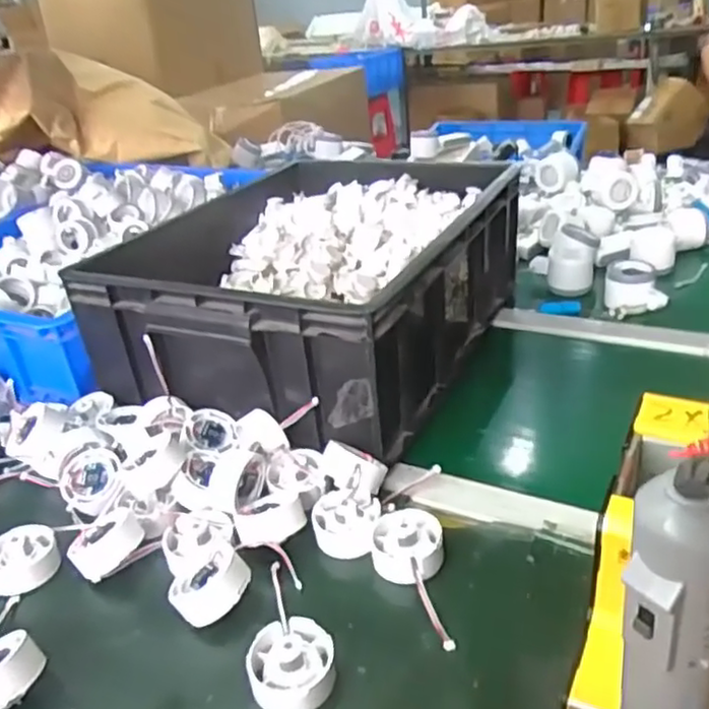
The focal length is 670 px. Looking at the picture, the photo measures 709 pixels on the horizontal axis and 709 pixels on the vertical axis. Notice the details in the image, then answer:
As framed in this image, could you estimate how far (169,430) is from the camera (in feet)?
2.116

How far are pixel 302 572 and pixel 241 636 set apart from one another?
0.238ft

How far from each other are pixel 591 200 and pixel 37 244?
0.835 m

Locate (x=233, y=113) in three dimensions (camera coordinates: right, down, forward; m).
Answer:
(-0.333, -0.662, 1.847)

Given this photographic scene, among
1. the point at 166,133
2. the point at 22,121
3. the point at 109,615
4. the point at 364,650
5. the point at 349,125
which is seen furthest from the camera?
the point at 349,125

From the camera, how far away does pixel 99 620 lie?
1.635 feet

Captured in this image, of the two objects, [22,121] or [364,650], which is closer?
[364,650]

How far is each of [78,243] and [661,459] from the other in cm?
86.2

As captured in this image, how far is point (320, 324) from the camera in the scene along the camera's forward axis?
0.551 metres

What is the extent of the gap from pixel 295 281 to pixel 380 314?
28.9cm

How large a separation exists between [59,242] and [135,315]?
411 millimetres

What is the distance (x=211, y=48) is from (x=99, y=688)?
7.043 ft

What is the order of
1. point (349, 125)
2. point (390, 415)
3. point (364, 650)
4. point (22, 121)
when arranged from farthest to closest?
point (349, 125), point (22, 121), point (390, 415), point (364, 650)

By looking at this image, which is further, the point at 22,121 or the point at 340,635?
the point at 22,121

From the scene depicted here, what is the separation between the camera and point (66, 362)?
709 millimetres

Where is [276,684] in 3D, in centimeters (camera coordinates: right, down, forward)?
(-4.9, 20.7, 42.3)

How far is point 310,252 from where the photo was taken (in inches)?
32.46

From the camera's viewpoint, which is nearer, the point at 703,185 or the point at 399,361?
the point at 399,361

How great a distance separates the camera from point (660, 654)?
0.215m

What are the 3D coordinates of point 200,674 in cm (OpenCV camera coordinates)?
(-10.1, 21.0, 44.1)

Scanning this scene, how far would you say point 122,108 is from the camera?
137.7 cm

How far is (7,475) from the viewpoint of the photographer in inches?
26.40

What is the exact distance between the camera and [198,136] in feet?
4.514
